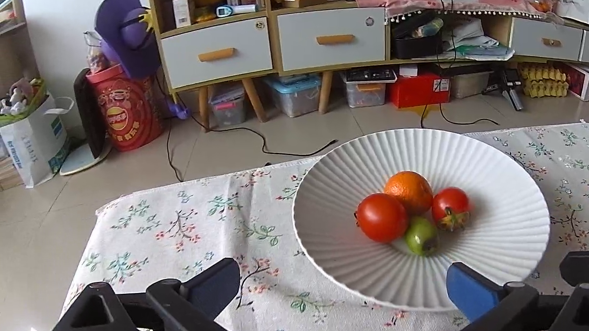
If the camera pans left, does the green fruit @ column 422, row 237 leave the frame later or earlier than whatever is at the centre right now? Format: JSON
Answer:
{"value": "earlier"}
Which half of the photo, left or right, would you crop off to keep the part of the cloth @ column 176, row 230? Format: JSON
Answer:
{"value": "right"}
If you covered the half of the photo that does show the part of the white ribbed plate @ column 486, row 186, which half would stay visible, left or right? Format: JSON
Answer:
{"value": "left"}
